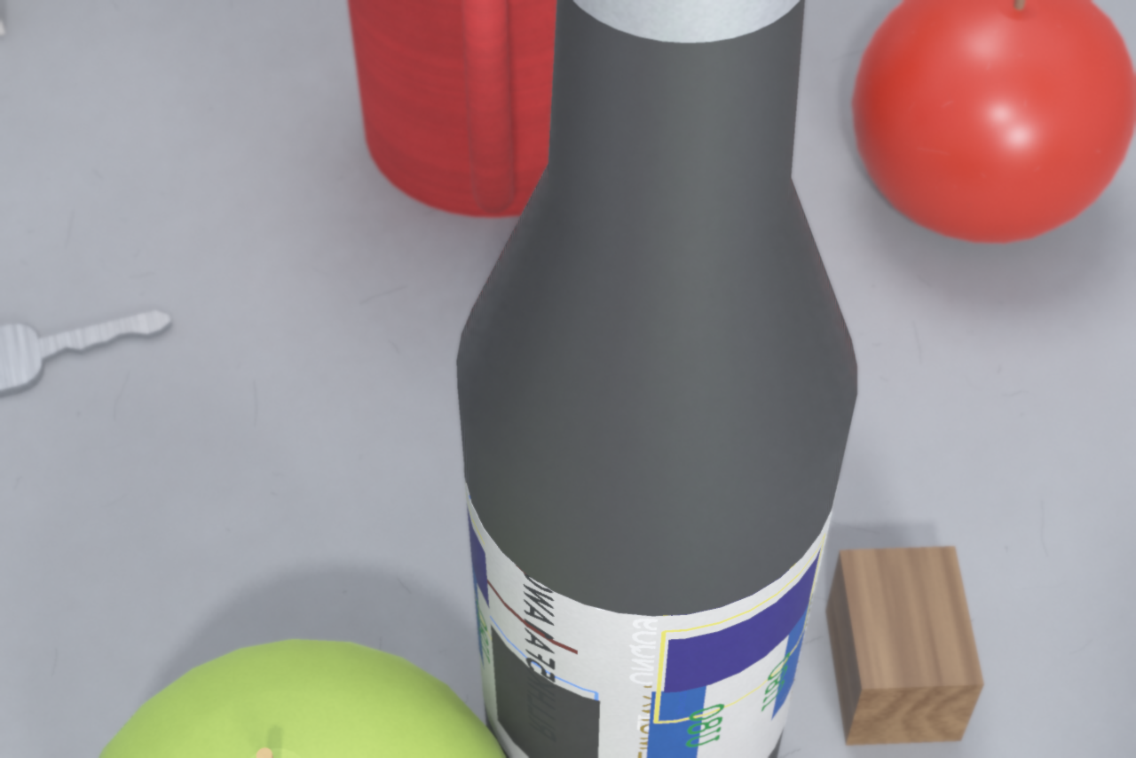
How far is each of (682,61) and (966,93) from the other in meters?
0.236

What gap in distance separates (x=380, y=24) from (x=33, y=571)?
0.507ft

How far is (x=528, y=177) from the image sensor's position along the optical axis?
0.453 m

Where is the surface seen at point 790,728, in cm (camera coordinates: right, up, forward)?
(4.8, -7.5, 37.2)

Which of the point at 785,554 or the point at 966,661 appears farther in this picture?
the point at 966,661

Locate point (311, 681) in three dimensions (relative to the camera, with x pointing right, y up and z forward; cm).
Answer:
(-4.4, -5.2, 29.7)

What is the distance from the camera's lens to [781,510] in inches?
9.63

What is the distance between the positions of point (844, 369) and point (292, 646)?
11.9cm

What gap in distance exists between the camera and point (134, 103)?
1.607ft

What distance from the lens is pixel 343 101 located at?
49.0cm

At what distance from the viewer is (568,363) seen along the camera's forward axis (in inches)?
9.02

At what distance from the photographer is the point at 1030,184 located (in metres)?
0.415

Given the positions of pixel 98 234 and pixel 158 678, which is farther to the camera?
pixel 98 234

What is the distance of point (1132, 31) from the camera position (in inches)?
20.01

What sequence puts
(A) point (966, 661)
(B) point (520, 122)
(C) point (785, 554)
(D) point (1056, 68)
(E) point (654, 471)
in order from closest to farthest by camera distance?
(E) point (654, 471) → (C) point (785, 554) → (A) point (966, 661) → (D) point (1056, 68) → (B) point (520, 122)

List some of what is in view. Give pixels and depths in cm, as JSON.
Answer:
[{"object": "block", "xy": [903, 645], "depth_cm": 35.5}]

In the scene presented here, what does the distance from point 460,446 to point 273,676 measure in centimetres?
12.7

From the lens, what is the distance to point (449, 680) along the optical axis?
379 mm
